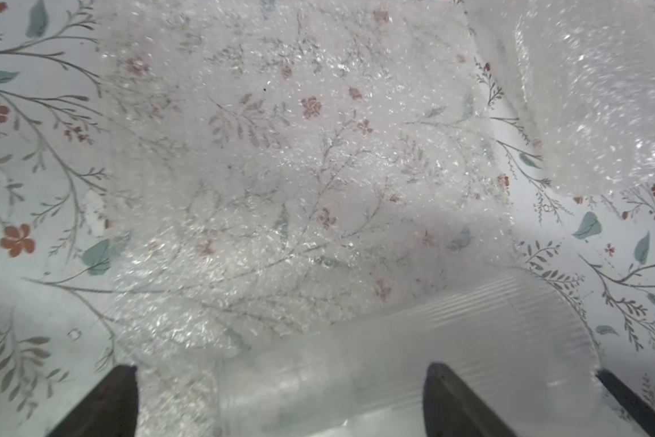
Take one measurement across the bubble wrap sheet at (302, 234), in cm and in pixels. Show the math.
Physical size ≈ 27.9 cm
Endpoints: (126, 237), (507, 232)
Apparent size = √((507 - 126)² + (237 - 232)²) = 381 px
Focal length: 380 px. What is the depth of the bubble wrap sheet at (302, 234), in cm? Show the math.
Depth = focal length · physical size / apparent size = 380 · 27.9 / 381 = 27.8 cm
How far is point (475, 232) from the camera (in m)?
0.293
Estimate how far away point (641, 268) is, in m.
0.322
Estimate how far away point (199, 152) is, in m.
0.259
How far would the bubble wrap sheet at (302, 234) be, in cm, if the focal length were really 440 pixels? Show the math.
Depth = focal length · physical size / apparent size = 440 · 27.9 / 381 = 32.2 cm
